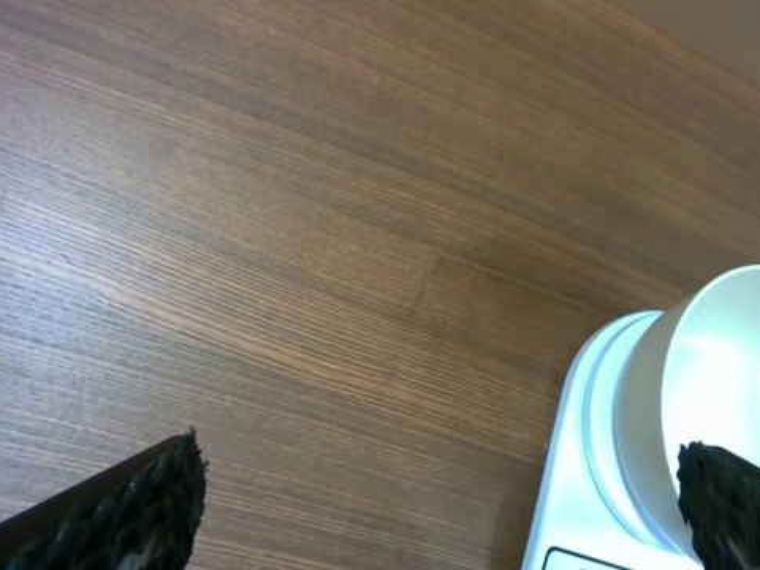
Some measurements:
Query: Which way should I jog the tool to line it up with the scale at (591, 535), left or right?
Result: Right.
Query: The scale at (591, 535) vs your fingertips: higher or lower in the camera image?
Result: Lower.
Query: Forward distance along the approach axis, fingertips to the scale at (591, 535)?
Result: Around 12.4 centimeters.
